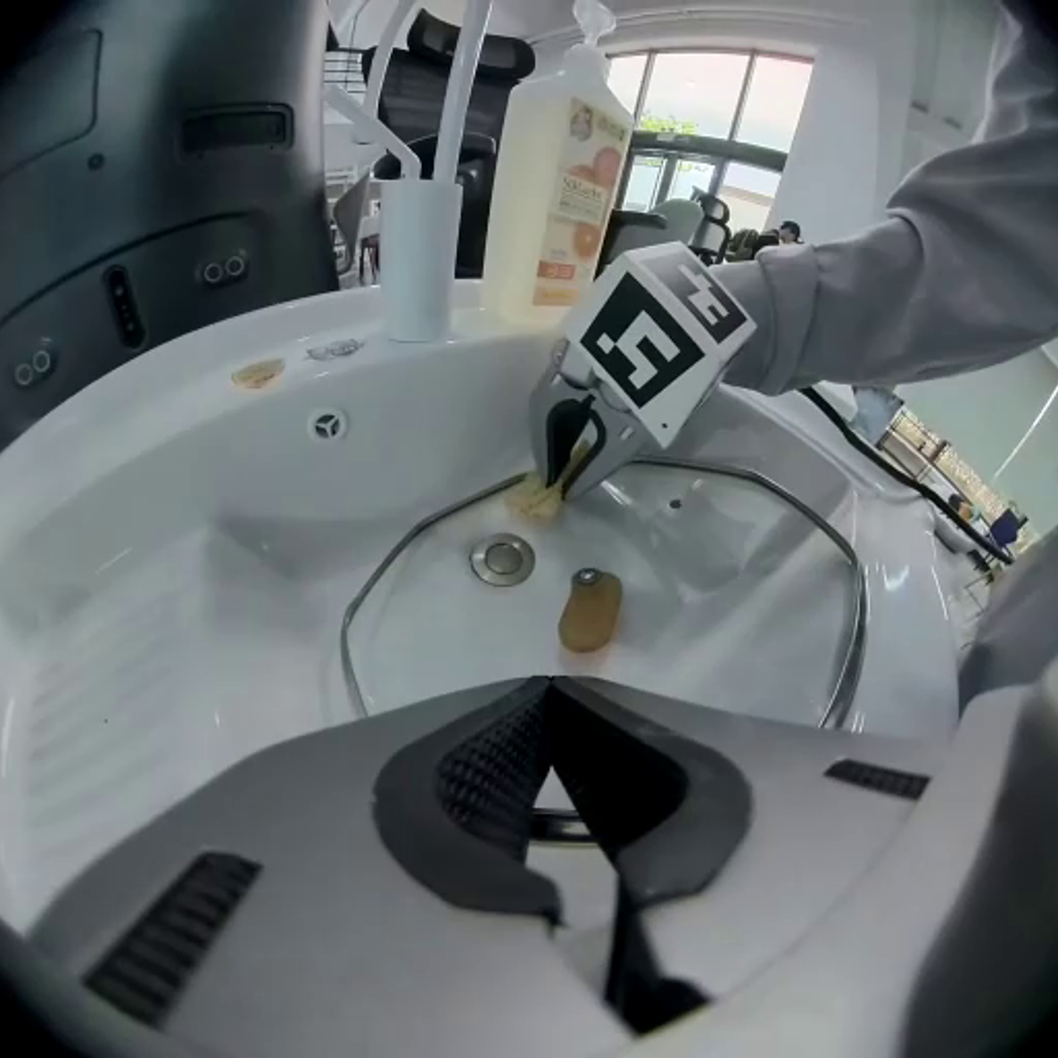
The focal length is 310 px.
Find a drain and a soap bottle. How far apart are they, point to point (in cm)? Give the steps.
Drain: pixel (501, 561), depth ≈ 28.5 cm
Soap bottle: pixel (556, 255), depth ≈ 21.6 cm
Difference across the image ≈ 27.0 cm
Depth difference = 28.5 - 21.6 = 6.9 cm
Distance = sqrt(difference across the image^2 + depth difference^2) = sqrt(27.0^2 + 6.9^2) = 27.9 cm
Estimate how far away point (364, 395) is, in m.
0.19
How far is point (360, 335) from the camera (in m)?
0.20
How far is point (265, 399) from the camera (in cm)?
14.3
